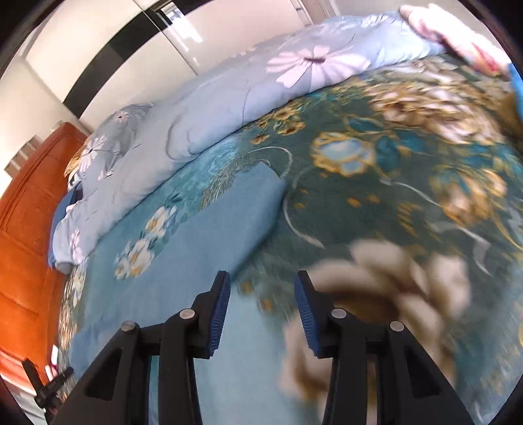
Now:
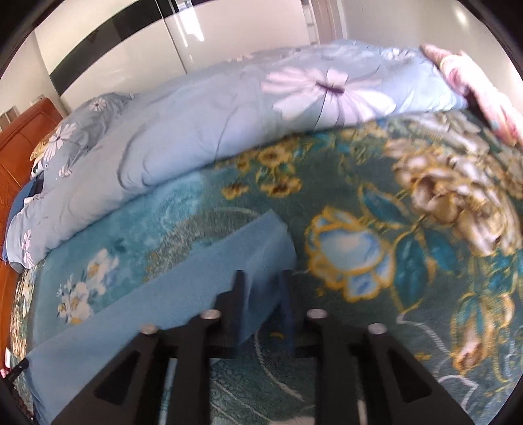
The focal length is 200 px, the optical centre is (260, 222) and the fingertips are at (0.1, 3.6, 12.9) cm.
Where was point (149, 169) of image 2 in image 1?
[193, 141]
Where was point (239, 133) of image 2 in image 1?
[256, 103]
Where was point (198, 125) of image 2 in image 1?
[224, 104]
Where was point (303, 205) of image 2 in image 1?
[307, 135]
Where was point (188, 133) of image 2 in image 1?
[219, 111]
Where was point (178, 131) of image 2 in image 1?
[211, 111]
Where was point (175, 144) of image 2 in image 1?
[209, 120]
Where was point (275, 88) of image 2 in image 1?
[275, 69]
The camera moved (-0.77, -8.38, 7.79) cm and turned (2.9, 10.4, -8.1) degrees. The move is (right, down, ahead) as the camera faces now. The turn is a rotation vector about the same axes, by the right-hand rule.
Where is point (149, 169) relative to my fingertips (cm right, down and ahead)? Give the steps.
In image 1: (193, 141)
Lens distortion: too large to triangulate
Depth: about 25.5 cm
Right of the camera: about -16.4 cm
Down from the camera: about -7.8 cm
Offset = (right, down, depth) - fingertips = (-16.4, -7.8, 25.5) - (0.1, 3.6, 12.9) = (-16.5, -11.4, 12.6) cm
Between the fingers? no
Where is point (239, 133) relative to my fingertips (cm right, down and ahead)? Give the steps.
In image 1: (256, 103)
Lens distortion: too large to triangulate
Depth: about 23.9 cm
Right of the camera: about -2.6 cm
Down from the camera: about -11.4 cm
Offset = (right, down, depth) - fingertips = (-2.6, -11.4, 23.9) - (0.1, 3.6, 12.9) = (-2.7, -15.0, 11.0) cm
Between the fingers? no
